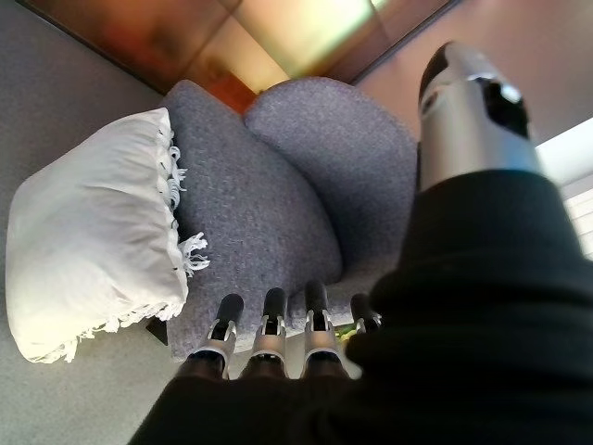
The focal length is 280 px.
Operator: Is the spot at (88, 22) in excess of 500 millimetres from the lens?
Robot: yes
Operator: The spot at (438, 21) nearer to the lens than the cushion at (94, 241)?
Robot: no
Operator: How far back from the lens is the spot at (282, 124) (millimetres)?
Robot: 853
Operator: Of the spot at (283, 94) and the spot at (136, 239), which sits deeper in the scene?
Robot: spot at (283, 94)
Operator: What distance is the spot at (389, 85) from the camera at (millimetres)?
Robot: 1318
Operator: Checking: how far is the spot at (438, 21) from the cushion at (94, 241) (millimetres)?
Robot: 1523
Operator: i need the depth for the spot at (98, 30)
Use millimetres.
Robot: 1020
